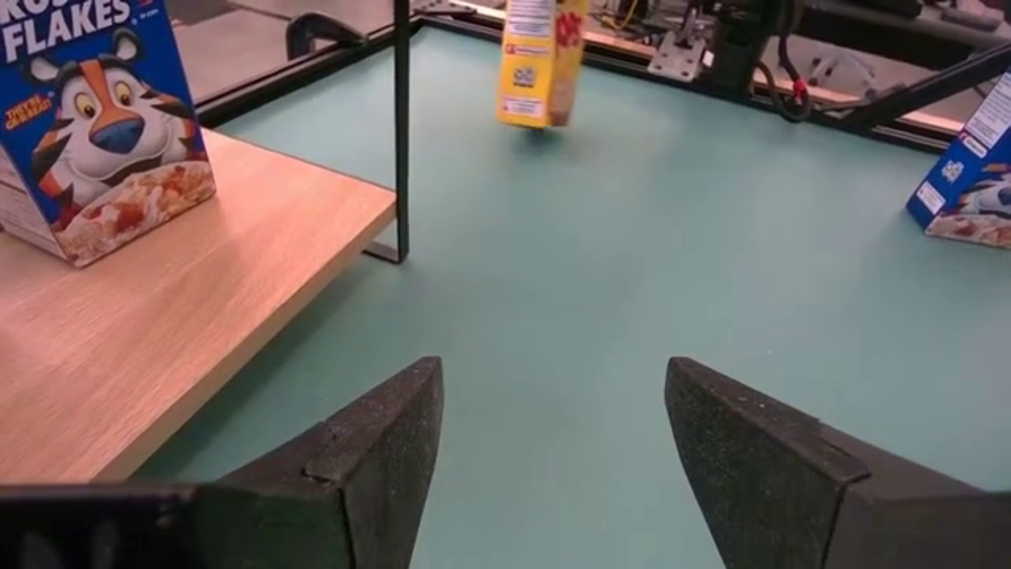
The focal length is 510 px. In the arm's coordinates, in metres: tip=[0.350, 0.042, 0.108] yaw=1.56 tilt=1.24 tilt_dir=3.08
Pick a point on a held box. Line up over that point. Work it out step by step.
Held box: at (541, 65)
Going straight down, the gripper lands: below the image
Gap right in the image ~ 0.016 m
Gap up in the image ~ 0.323 m
Image right, in the arm's axes = (cos(yaw), sin(yaw)) = (cos(1.56), sin(1.56)) = (0.011, 1.000)
Image up, in the arm's axes = (-sin(yaw), cos(yaw)) = (-1.000, 0.011)
Move = gap right * image right + gap up * image up = 0.016 * (0.011, 1.000) + 0.323 * (-1.000, 0.011) = (-0.323, 0.020) m
Target = tip + move = (0.350, 0.042) + (-0.323, 0.020) = (0.027, 0.062) m
Distance to move = sqrt((-0.323)**2 + 0.020**2) = 0.324 m
Lined up already (within 0.02 m)? 0.324 >= 0.02, so no
